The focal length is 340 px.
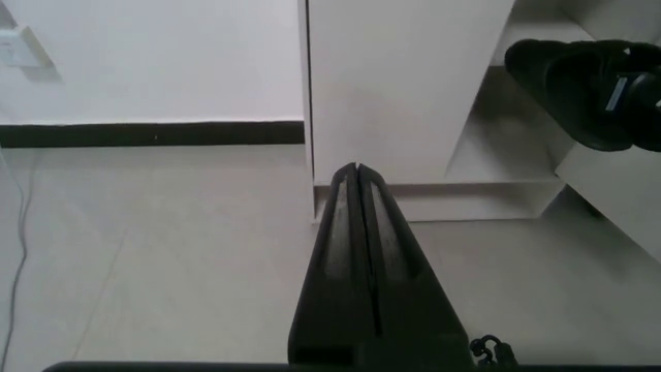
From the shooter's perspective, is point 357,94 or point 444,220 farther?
point 444,220

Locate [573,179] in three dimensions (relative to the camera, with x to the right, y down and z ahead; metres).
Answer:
(0.486, -0.022, 0.648)

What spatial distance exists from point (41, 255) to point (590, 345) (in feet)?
3.699

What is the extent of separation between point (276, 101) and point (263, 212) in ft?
0.908

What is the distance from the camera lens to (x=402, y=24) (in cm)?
42.9

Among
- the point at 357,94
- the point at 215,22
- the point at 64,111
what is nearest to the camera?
the point at 357,94

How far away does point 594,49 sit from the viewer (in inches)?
15.14

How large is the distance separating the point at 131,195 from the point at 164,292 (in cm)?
28.0

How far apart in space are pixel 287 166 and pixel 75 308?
1.756ft

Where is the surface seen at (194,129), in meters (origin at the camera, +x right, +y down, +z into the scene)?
(-0.344, -0.159, 0.871)

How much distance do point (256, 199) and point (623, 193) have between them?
72.8cm

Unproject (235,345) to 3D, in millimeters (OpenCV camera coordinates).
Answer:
(-166, 284, 611)

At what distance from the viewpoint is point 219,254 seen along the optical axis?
2.370ft

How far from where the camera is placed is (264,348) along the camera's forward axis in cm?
60.9

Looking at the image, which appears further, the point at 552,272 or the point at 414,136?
the point at 552,272

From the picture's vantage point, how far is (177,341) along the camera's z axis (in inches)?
24.15

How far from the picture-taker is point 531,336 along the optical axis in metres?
0.632

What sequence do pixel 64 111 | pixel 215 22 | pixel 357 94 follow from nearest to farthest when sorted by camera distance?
pixel 357 94 → pixel 215 22 → pixel 64 111

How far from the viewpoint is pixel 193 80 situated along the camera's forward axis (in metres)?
0.781

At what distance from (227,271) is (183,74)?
45.8 centimetres

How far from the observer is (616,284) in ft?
2.301

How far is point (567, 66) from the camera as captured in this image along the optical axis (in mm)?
412
